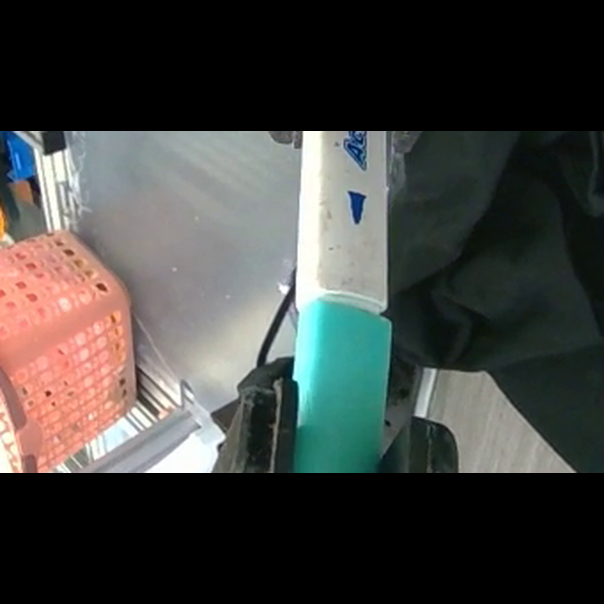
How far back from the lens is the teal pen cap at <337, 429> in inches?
4.0 inches
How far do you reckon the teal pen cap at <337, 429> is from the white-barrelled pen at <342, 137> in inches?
1.6 inches
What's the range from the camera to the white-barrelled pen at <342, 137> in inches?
4.3 inches
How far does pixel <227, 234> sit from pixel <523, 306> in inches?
13.2 inches
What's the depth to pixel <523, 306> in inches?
15.2 inches
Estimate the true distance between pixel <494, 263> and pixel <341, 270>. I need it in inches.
11.3 inches
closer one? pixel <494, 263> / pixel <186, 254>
Pixel <494, 263>
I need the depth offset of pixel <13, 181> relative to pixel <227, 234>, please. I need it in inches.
103.4 inches
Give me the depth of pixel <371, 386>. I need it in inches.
4.1 inches
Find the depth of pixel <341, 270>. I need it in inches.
4.1 inches
